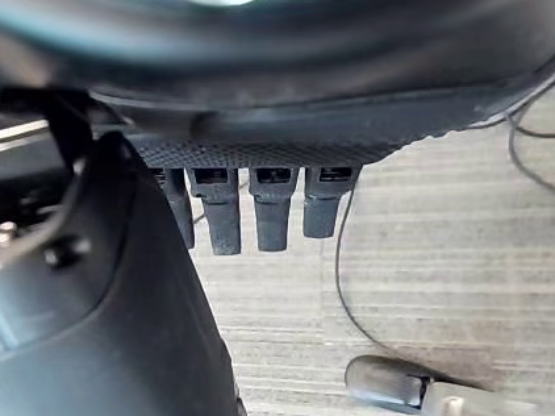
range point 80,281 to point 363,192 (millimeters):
666
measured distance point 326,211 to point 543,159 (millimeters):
623
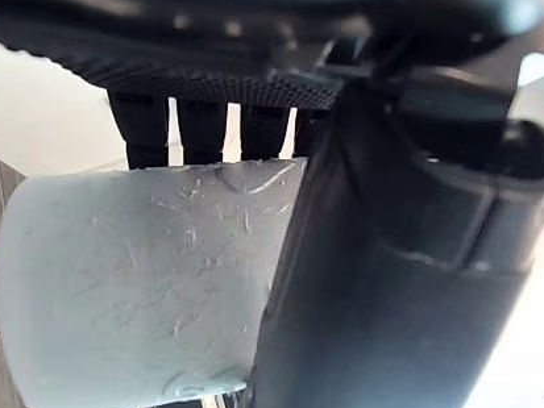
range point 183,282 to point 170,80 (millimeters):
50
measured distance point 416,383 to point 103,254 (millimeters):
79
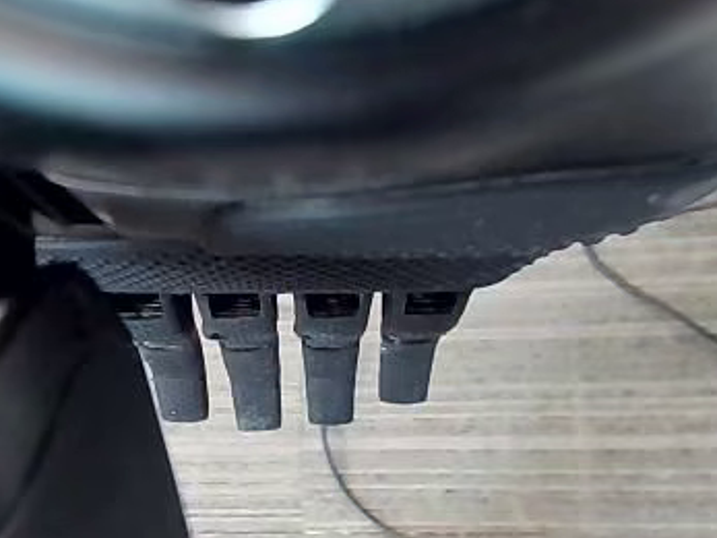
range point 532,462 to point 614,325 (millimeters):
163
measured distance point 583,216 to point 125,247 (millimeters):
54
